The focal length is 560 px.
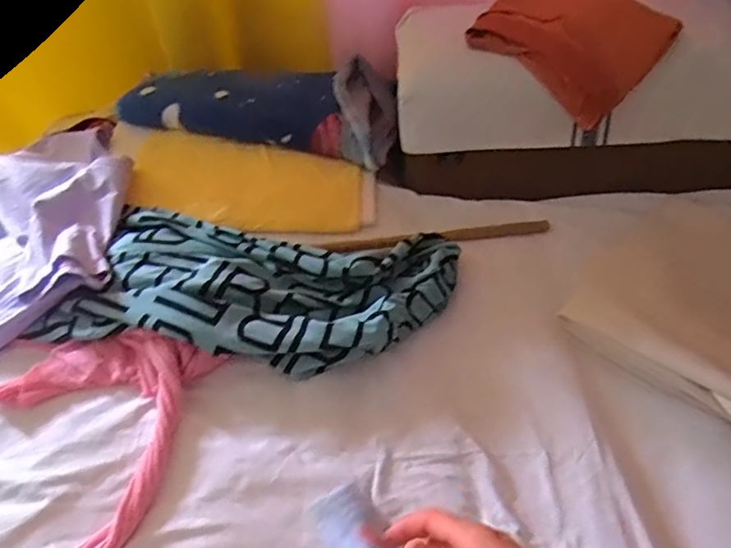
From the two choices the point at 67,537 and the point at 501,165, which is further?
the point at 501,165

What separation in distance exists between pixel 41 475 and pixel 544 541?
48.3 cm

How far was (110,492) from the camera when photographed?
1.745ft

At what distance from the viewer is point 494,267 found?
71.3 cm

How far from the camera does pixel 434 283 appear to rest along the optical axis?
0.657 metres

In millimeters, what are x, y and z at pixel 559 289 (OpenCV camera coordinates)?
(240, 20, 687)

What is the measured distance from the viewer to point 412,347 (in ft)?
2.135

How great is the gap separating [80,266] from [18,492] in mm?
233

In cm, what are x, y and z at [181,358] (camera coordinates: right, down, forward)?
(-19.8, 9.1, 59.8)

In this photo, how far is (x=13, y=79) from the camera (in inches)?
37.38

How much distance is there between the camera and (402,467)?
1.859ft

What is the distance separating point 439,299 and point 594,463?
237 millimetres

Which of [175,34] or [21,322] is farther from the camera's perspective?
[175,34]

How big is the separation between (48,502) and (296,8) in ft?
2.623

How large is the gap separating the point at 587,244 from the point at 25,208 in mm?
742

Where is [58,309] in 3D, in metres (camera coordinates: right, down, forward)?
(-0.352, 0.041, 0.638)

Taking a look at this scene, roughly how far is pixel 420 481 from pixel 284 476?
0.446ft

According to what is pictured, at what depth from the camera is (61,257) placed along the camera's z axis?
61.4cm

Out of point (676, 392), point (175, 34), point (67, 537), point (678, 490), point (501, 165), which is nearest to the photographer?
point (67, 537)

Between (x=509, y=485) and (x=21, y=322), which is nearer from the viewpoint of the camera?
(x=509, y=485)

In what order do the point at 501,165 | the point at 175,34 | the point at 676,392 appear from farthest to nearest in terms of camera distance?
1. the point at 175,34
2. the point at 501,165
3. the point at 676,392

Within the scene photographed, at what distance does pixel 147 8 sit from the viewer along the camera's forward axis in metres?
0.929

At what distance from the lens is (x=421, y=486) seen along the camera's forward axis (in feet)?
1.817
